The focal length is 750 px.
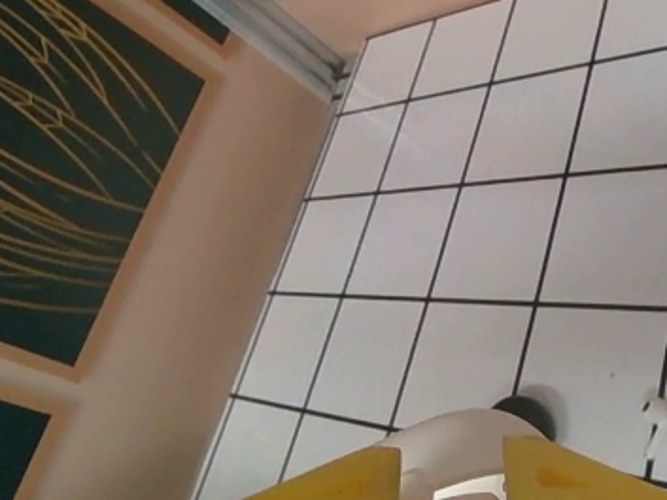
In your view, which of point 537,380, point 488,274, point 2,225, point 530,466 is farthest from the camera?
point 2,225

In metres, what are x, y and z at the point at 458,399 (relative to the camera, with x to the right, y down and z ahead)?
(0.086, 0.102, 0.512)

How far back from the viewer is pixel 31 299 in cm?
67.8

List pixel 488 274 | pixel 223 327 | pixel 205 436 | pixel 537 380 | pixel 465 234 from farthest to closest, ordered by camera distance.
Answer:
pixel 223 327
pixel 205 436
pixel 465 234
pixel 488 274
pixel 537 380

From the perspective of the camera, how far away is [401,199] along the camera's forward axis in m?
0.649

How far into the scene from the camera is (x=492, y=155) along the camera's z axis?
59.1 cm

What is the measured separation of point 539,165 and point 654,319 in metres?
0.165

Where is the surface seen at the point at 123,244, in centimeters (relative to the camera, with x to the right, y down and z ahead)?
(-19.3, -0.6, 73.0)

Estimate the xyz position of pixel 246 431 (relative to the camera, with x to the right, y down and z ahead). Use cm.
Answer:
(-7.2, 15.5, 66.6)

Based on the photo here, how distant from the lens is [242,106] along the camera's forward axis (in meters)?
0.816

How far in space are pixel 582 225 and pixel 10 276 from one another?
0.474 m

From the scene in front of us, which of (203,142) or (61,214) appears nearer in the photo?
(61,214)

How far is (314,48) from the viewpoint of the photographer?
0.852m

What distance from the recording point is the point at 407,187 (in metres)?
0.652

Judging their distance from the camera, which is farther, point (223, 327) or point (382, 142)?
point (223, 327)

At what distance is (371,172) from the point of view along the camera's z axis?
70.0cm

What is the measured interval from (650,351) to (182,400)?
0.475 m

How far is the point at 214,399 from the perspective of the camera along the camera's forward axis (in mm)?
722

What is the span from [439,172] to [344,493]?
0.564 meters

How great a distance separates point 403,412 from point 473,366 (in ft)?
0.215

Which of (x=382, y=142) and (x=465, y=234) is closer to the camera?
(x=465, y=234)

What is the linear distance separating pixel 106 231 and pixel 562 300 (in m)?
0.433

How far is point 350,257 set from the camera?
667mm
